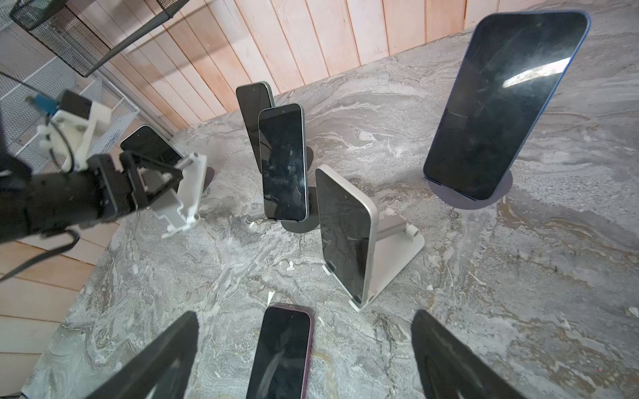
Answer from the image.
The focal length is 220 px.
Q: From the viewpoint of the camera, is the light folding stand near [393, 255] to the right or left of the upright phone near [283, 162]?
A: right
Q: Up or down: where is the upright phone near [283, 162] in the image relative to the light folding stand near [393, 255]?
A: up
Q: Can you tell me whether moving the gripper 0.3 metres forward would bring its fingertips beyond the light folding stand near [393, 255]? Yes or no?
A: yes
